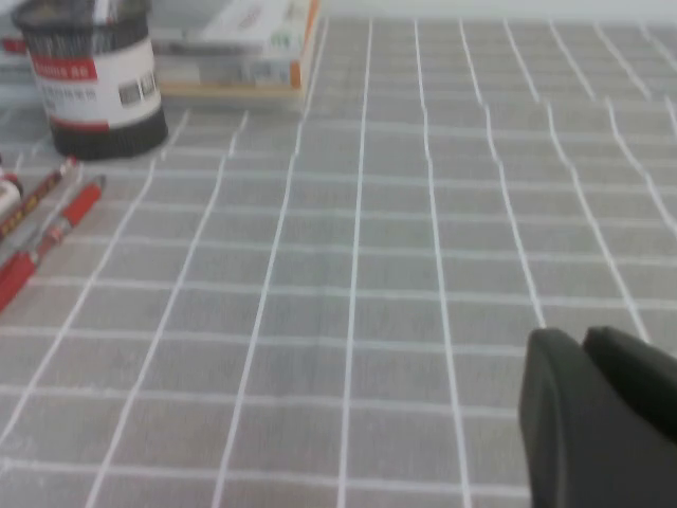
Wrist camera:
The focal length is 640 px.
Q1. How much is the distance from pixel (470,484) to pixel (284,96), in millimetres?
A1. About 359 mm.

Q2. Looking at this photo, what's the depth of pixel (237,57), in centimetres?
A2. Pixel (237,57) sits about 50.6 cm away.

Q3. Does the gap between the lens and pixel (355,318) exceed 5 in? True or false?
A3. true

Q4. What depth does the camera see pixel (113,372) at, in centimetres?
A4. Roughly 30.1 cm from the viewpoint.

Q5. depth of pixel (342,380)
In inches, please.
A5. Roughly 11.6 in from the viewpoint.

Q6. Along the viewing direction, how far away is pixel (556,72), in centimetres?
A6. It's about 59.2 cm away.

